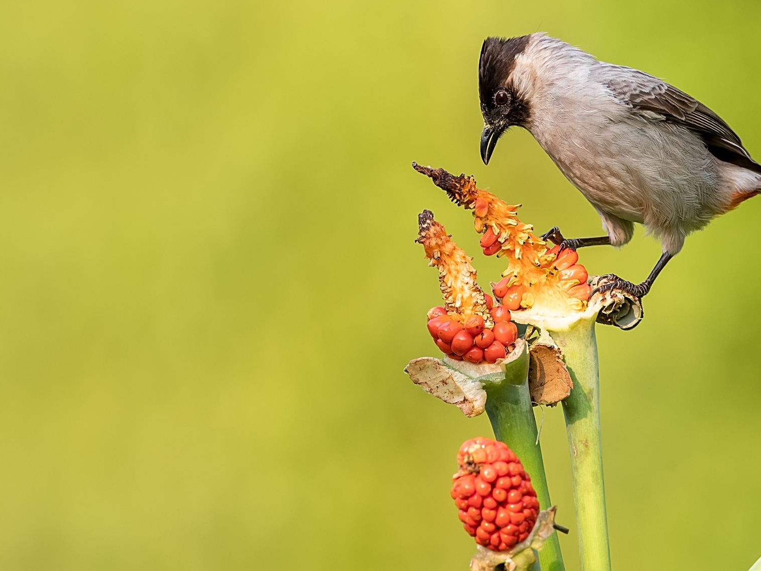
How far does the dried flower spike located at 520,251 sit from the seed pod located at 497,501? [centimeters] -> Around 11.9 cm
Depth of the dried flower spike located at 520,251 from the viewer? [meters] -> Around 0.510 m
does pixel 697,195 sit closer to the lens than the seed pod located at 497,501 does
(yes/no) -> No
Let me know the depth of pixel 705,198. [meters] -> Around 0.760 m
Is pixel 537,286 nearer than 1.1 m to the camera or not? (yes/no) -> Yes
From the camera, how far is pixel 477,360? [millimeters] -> Around 472 mm
